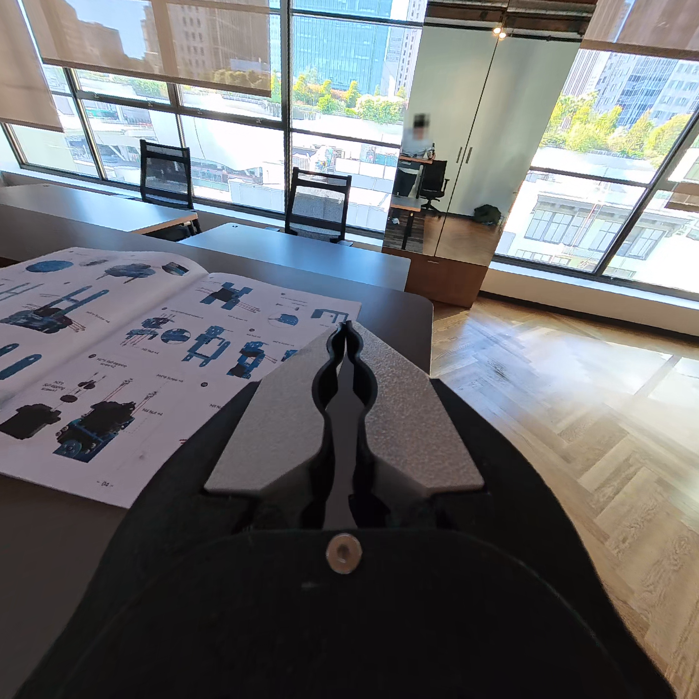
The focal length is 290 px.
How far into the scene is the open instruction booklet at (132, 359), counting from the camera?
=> ~24.2 centimeters
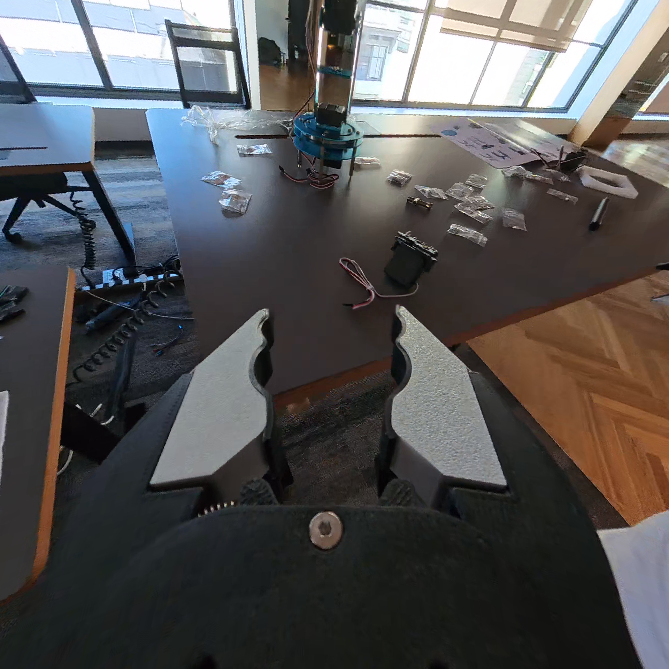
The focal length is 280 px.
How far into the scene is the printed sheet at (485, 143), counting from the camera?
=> ~77.5 centimeters
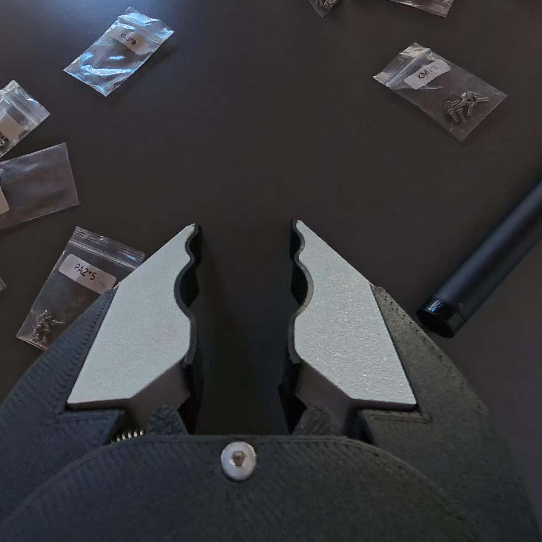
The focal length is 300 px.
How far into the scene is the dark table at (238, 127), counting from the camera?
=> ~16.4 centimeters
